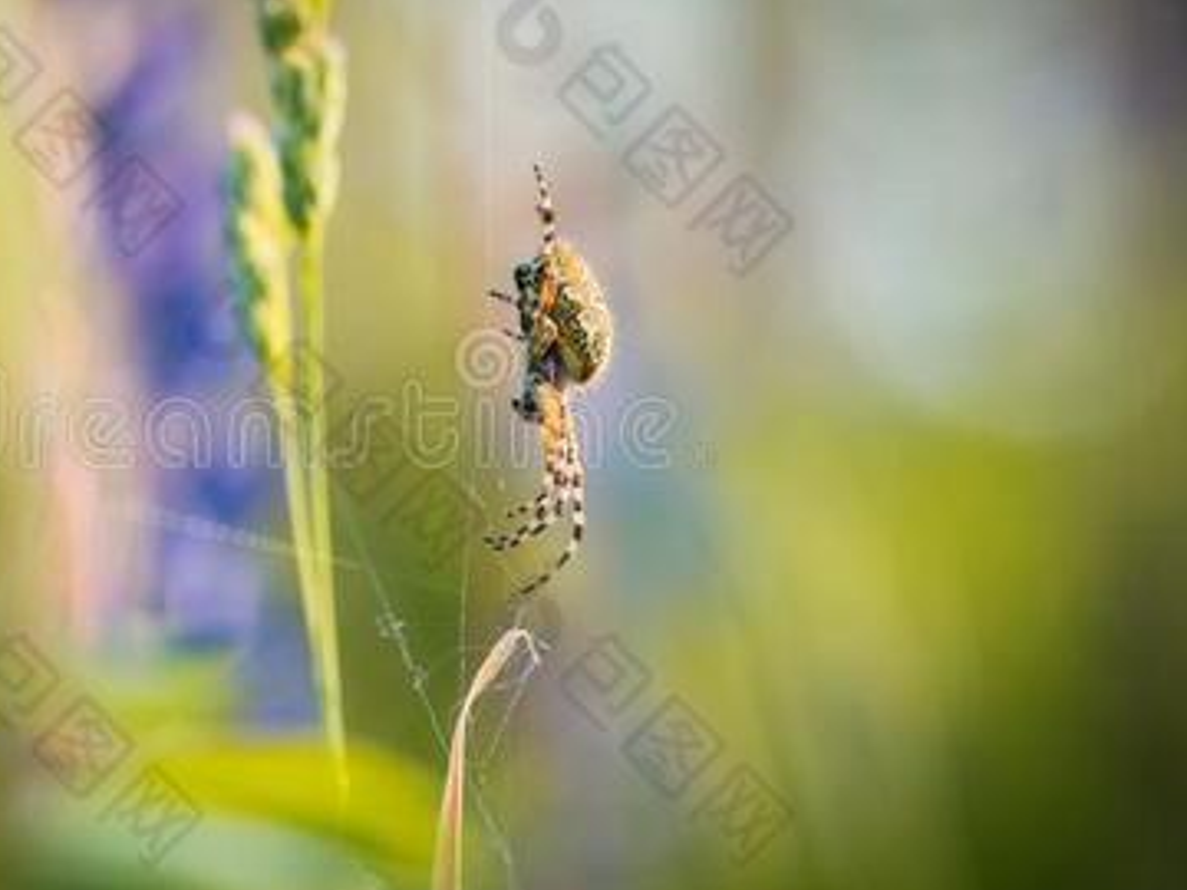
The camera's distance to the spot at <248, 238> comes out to 23 cm.
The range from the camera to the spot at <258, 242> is 23 cm.
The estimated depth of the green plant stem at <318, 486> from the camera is 23 cm.
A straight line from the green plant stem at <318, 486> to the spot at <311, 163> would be 2 cm long.
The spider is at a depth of 25 cm.
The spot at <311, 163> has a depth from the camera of 23 cm.
